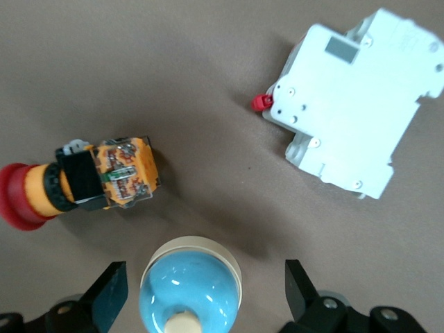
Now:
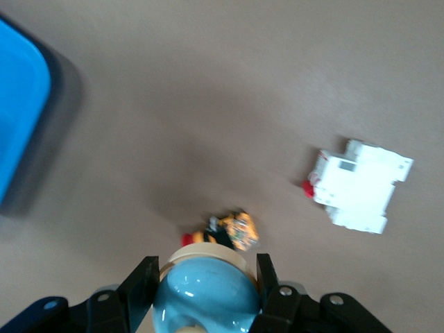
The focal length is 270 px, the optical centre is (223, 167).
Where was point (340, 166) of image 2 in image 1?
[328, 49]
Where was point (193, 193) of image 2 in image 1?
[57, 94]
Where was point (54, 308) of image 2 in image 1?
on the gripper
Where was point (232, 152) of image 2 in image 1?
[138, 25]
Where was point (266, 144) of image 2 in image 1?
[200, 19]
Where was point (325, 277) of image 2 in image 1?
[266, 283]
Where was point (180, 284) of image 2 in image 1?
moved
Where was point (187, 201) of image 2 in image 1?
[43, 108]
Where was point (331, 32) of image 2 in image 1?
out of view
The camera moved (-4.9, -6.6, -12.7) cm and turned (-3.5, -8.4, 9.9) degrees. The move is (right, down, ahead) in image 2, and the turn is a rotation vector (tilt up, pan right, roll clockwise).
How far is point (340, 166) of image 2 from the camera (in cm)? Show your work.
In image 1: (328, 49)
Lens distortion: small
With the camera's turn undone = (328, 49) rotated by (3.5, 8.4, -9.9) degrees = (354, -2)
Disparity in y = -2 - 166 = -168 px
Pixels from centre = -2 - 167 = -169 px
Depth = (focal length × move down - pixels from centre × move ahead) / disparity = (270 × (-6.6) - (-169) × (-12.7)) / (-168) = (-1782 - 2146.3) / (-168) = -3928.3 / (-168) = 23.4 cm
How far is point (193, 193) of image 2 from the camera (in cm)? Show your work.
In image 1: (57, 94)
Lens distortion: small
With the camera's turn undone = (57, 94) rotated by (3.5, 8.4, -9.9) degrees = (95, 107)
Disparity in x = 95 - 193 = -98 px
Pixels from centre = 95 - 223 = -128 px
Depth = (focal length × move right - pixels from centre × move ahead) / disparity = (270 × (-4.9) - (-128) × (-12.7)) / (-98) = (-1323 - 1625.6) / (-98) = -2948.6 / (-98) = 30.1 cm
